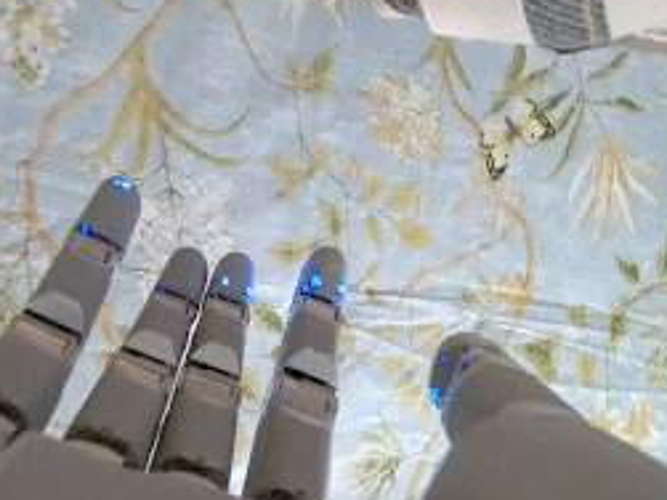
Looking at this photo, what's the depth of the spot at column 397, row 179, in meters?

Maybe 0.590m.

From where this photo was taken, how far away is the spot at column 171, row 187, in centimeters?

I'd say 50.9cm.

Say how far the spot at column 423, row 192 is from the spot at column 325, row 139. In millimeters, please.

Somewhere around 109mm.

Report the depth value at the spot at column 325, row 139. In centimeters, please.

56.5cm, roughly.

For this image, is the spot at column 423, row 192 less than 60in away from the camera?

yep

